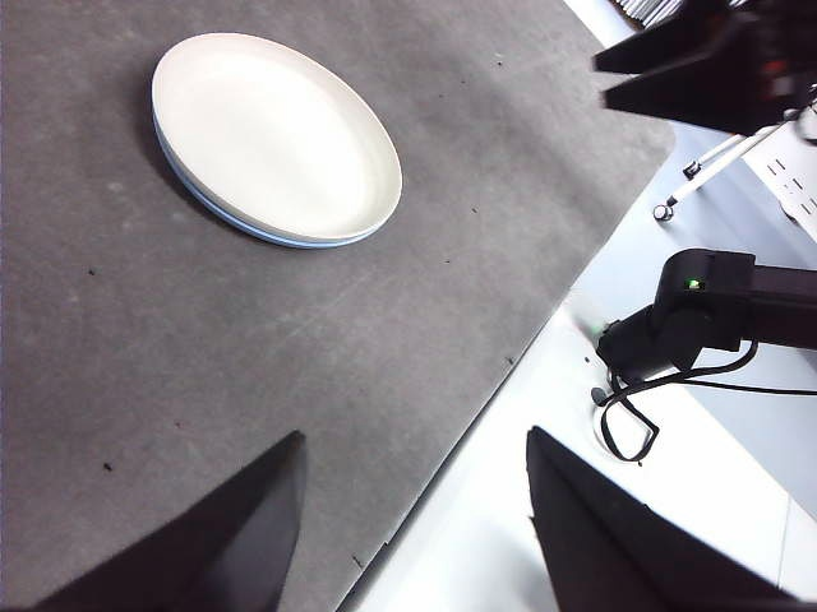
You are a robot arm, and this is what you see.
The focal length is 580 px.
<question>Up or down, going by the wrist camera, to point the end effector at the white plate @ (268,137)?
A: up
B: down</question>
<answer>A</answer>
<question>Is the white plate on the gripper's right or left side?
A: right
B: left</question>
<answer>B</answer>
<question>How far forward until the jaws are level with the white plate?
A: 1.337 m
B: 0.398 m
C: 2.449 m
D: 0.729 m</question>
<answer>B</answer>
